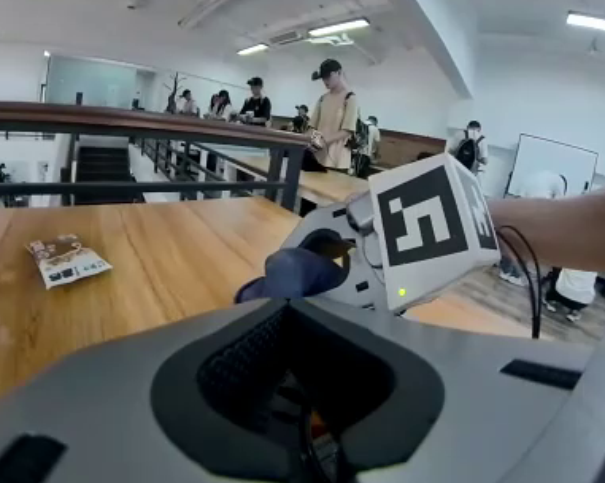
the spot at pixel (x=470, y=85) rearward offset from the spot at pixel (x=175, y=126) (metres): 1.97
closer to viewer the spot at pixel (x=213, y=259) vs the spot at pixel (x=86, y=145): spot at pixel (x=213, y=259)
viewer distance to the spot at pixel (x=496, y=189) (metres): 3.06
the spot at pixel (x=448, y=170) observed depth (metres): 0.12
